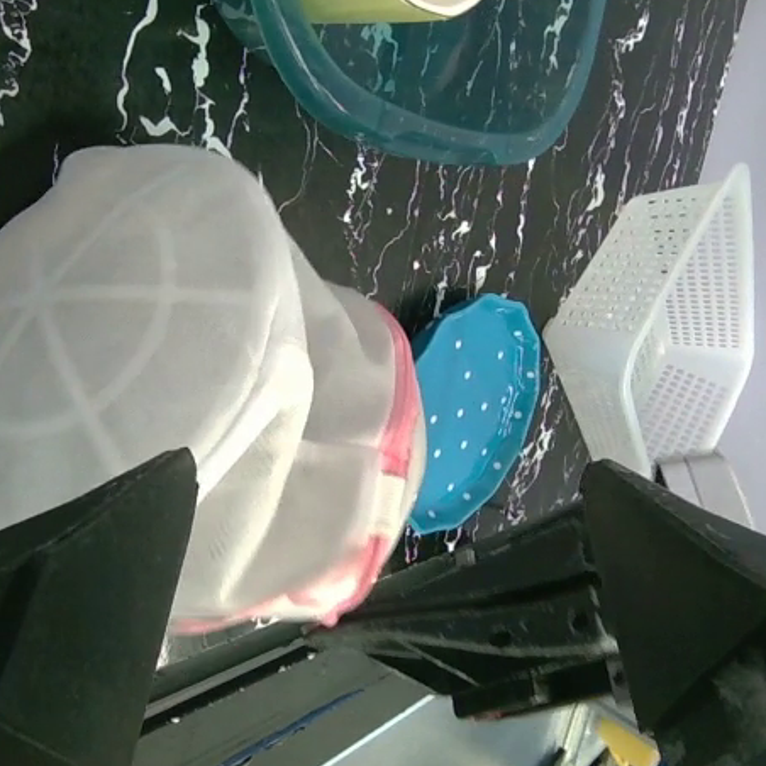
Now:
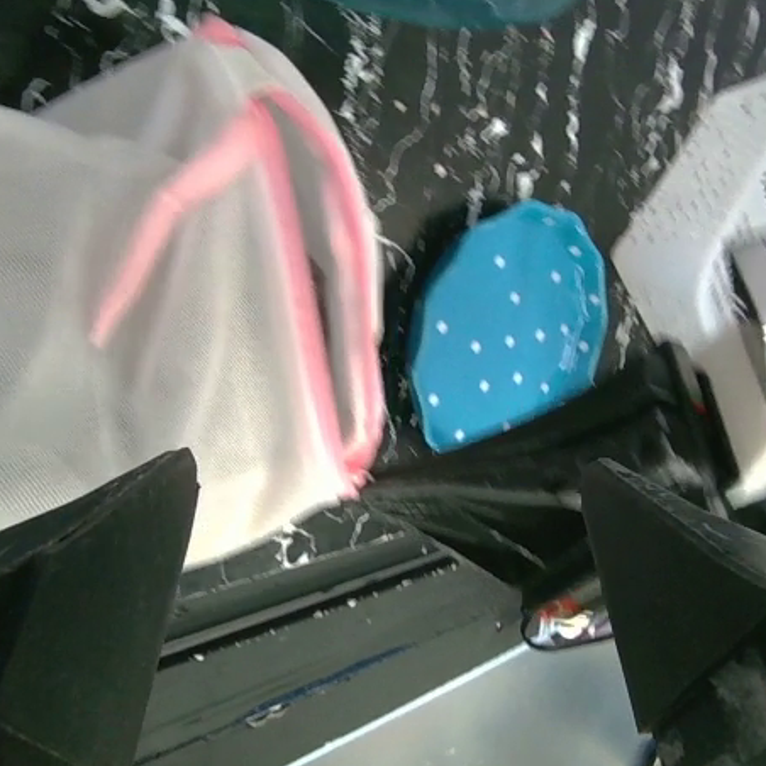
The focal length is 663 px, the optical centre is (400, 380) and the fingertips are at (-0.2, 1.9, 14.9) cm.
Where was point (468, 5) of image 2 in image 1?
[474, 152]
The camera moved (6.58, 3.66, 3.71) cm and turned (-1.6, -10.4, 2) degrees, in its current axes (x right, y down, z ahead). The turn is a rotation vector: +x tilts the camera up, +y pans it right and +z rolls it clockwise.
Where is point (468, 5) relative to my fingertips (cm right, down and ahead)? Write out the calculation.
Same point in image 1: (474, 152)
Lens distortion: small
With the camera's turn undone = (474, 152) rotated by (1.6, 10.4, -2) degrees = (592, 117)
Shift in x = 592 - 468 = 124 px
Pixels from centre = 592 - 400 = 192 px
Depth = (focal length * move right - pixels from centre * move ahead) / shift = (663 * 6.58 - 192 * 3.71) / 124 = (4362.54 - 712.32) / 124 = 3650.22 / 124 = 29.4 cm
Right of the camera ~ 3.0 cm
Down from the camera ~ -16.8 cm
Offset = (right, down, depth) - fingertips = (3.0, -16.8, 29.4) - (-0.2, 1.9, 14.9) = (3.2, -18.7, 14.5) cm
Would the fingertips close on that exact spot? no
